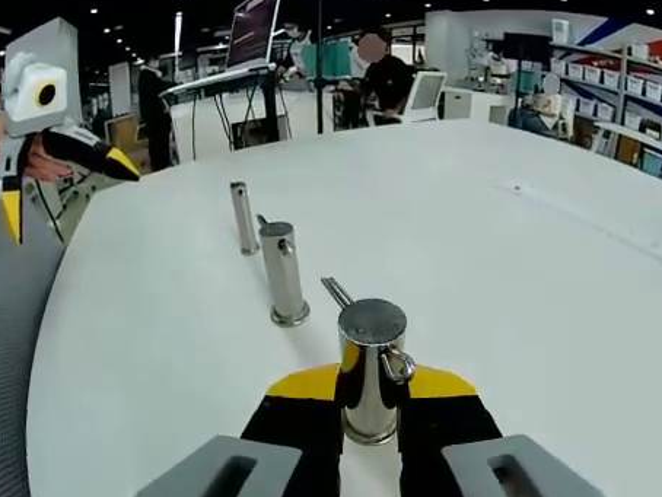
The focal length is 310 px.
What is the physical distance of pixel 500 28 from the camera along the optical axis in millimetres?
3951

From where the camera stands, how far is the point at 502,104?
304.0 cm

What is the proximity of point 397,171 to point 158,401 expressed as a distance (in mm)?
422

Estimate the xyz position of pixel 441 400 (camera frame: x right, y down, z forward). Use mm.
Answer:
(33, 47, 82)

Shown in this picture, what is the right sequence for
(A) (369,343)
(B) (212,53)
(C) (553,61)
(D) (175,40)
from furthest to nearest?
(B) (212,53) > (D) (175,40) > (C) (553,61) > (A) (369,343)

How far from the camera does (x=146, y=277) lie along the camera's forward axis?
246 millimetres

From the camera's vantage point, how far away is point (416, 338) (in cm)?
18.0

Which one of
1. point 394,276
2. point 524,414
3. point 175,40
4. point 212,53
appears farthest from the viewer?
point 212,53

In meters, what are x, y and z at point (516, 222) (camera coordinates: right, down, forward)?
(0.205, -0.027, 0.297)

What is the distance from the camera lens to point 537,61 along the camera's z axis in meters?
2.52

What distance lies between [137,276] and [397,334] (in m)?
0.26

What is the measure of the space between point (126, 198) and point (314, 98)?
6.384 ft

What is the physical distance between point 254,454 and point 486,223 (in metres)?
0.31

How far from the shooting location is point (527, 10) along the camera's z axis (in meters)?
3.37

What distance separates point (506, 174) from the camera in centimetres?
44.0

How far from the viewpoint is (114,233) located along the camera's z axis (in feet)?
1.06

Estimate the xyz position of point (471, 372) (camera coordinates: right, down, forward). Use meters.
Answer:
(0.078, 0.072, 0.153)

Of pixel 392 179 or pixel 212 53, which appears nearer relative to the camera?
pixel 392 179

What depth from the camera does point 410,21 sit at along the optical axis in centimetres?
478.1

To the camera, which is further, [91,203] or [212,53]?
[212,53]

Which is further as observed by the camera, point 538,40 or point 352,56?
point 538,40

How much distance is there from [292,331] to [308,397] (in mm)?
106

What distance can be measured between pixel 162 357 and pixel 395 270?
18.5 centimetres
